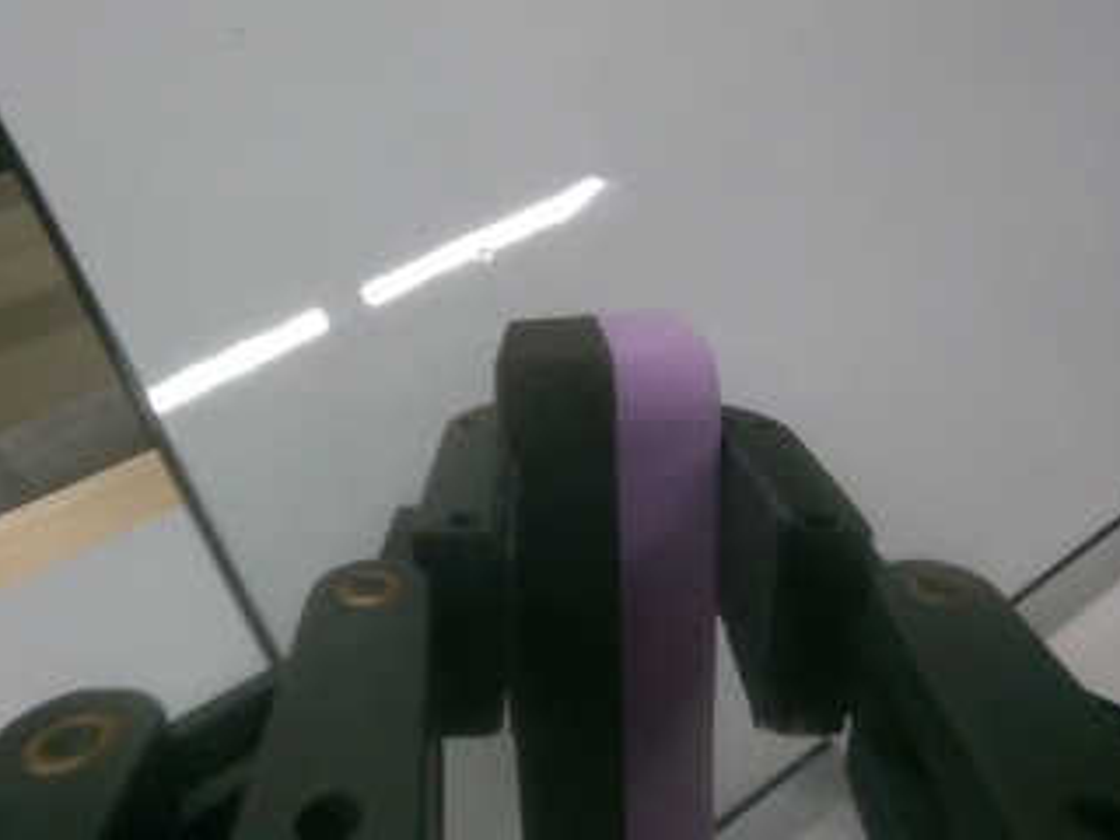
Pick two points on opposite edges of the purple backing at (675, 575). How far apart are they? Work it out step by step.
Physical size: about 1.1 cm
Edges: (621, 578), (712, 573)
Apparent size = sqrt((712 - 621)^2 + (578 - 573)^2) = 91 px
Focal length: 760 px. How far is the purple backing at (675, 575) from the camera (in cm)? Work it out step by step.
Distance from the camera = focal length * physical size / apparent size = 760 * 1.1 / 91 = 9.2 cm
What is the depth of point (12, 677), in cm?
31.6
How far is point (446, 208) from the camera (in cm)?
20.1
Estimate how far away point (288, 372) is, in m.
0.186
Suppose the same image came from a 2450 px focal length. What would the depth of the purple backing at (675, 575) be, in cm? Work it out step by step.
Distance from the camera = focal length * physical size / apparent size = 2450 * 1.1 / 91 = 29.6 cm
